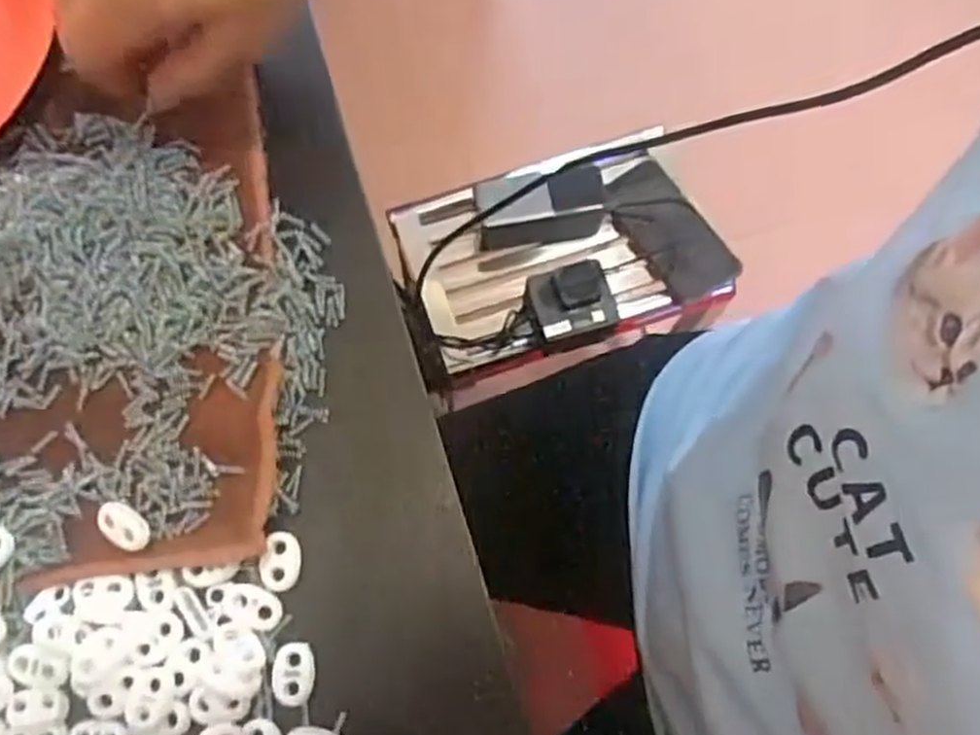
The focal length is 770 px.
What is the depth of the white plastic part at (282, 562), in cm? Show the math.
Opposite edges: (280, 531), (280, 593)
True size ≈ 2.4 cm
Size in the image = 593 - 531 = 62 px
Distance = focal length × true size / size in the image = 770 × 2.4 / 62 = 29.8 cm
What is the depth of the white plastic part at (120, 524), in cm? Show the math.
Opposite edges: (97, 527), (149, 527)
True size ≈ 2.0 cm
Size in the image = 149 - 97 = 52 px
Distance = focal length × true size / size in the image = 770 × 2.0 / 52 = 29.6 cm
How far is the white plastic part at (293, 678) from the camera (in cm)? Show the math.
Opposite edges: (293, 642), (293, 708)
True size ≈ 2.4 cm
Size in the image = 708 - 642 = 66 px
Distance = focal length × true size / size in the image = 770 × 2.4 / 66 = 28.0 cm
